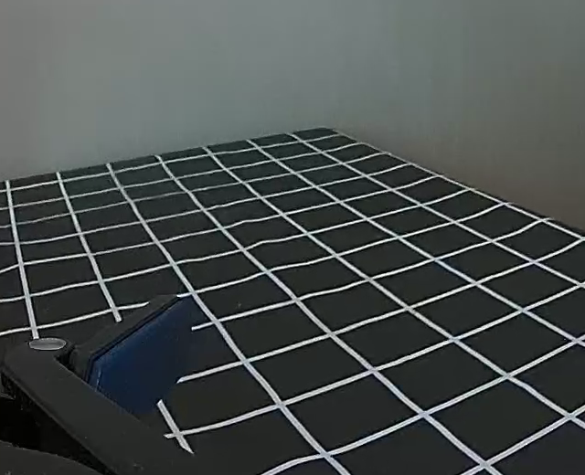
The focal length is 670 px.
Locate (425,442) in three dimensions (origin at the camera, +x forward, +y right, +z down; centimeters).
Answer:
(25.6, 4.9, 8.1)

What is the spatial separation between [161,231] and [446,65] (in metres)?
0.441

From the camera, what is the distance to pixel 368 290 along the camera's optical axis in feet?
1.235

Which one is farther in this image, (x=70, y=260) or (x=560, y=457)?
(x=70, y=260)

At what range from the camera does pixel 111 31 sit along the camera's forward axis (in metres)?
0.580

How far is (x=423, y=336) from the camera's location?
328mm

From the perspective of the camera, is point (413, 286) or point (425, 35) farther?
point (425, 35)

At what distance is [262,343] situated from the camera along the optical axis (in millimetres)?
332

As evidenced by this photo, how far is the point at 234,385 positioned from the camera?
0.301 m

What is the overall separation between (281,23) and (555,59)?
0.404m

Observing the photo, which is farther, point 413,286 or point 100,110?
point 100,110

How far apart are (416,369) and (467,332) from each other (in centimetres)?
4.1

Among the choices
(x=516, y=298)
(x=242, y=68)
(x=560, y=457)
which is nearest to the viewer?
(x=560, y=457)

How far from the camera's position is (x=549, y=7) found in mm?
801

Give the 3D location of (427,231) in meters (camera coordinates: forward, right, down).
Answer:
(0.445, 0.088, -0.003)

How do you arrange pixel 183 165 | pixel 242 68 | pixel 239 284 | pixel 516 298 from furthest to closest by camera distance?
pixel 242 68 → pixel 183 165 → pixel 239 284 → pixel 516 298

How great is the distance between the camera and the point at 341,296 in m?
0.373

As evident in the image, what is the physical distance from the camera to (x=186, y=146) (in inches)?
25.54

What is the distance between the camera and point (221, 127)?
659 mm

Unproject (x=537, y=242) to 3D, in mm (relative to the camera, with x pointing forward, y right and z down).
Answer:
(415, 154, 5)

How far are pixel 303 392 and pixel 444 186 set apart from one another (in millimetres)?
275

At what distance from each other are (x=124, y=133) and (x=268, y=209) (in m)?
0.200
